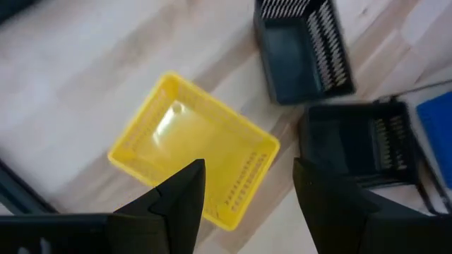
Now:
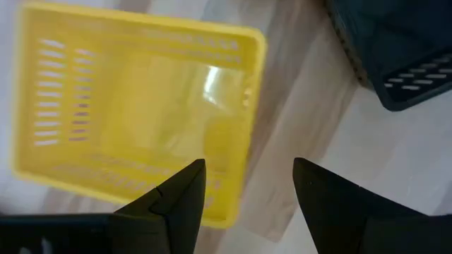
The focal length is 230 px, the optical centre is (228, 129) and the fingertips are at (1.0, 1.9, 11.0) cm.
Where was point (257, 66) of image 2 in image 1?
[271, 158]
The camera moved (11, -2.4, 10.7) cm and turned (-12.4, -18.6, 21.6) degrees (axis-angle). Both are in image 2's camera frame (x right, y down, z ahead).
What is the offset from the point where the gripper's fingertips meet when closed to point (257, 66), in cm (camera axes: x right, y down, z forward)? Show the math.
Match in image 1: (271, 158)
Lens distortion: small
Without the rotation = (271, 158) rotated by (12.4, 18.6, -21.6) degrees = (354, 74)
Shift in x = 354 - 257 = 97 px
Pixels from centre = 354 - 228 = 126 px
Depth = (focal length × move right - pixels from centre × move ahead) / shift = (230 × 11 - 126 × 10.7) / 97 = (2530 - 1348.2) / 97 = 1181.8 / 97 = 12.2 cm
Right of the camera = (x - centre x) × depth / focal length = (257 - 228) × 12.2 / 230 = 1.5 cm
Down from the camera = (y - centre y) × depth / focal length = (66 - 129) × 12.2 / 230 = -3.3 cm
From the fingertips = (right, down, depth) - fingertips = (1.5, -3.3, 12.2) - (1.0, 1.9, 11.0) = (0.5, -5.2, 1.2) cm
Would closing now pinch that exact spot? no
